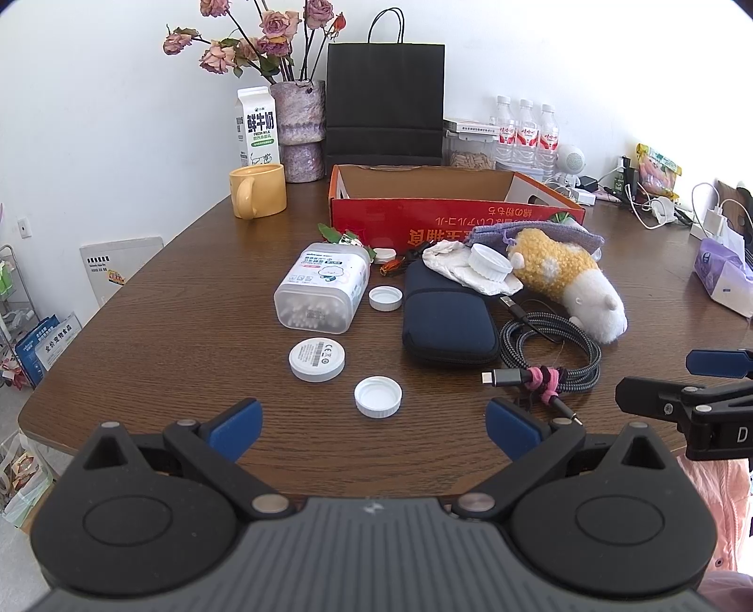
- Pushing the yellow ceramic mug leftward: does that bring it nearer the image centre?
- No.
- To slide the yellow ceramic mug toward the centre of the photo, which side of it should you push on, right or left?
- Left.
